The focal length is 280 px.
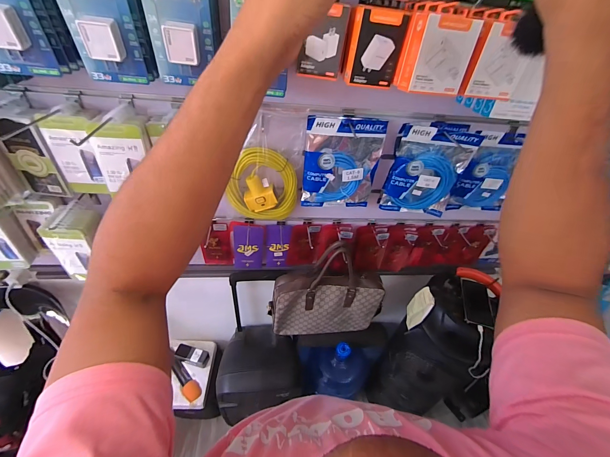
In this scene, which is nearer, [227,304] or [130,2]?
[130,2]

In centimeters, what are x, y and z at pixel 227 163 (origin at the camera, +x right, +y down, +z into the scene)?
(-7.1, -6.0, 25.7)

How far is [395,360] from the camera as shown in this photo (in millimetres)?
1049

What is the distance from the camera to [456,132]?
0.613 meters

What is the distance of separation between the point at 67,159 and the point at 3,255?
0.308m

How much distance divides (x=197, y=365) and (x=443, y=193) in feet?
3.442

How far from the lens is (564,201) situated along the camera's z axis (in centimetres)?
25.2

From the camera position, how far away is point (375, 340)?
1.231 meters

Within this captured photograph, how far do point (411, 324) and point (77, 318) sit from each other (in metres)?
0.878

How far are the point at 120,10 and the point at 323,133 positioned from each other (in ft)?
1.242

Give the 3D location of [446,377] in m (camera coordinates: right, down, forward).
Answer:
(0.430, 0.456, 0.855)

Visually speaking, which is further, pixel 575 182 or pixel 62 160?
pixel 62 160

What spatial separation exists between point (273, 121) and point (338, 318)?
655mm

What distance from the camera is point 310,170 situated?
0.657 meters

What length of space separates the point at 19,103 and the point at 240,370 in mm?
933

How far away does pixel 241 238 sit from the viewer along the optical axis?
783 mm

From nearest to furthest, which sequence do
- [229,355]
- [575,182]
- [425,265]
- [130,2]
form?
[575,182]
[130,2]
[425,265]
[229,355]

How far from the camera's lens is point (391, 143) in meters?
0.674

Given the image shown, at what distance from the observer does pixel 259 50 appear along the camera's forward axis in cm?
19.9

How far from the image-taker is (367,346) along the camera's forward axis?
1220 mm

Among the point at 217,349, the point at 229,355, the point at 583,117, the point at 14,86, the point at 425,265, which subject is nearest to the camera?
the point at 583,117

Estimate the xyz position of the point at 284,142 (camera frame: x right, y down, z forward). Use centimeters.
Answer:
(-4.5, -18.9, 61.7)
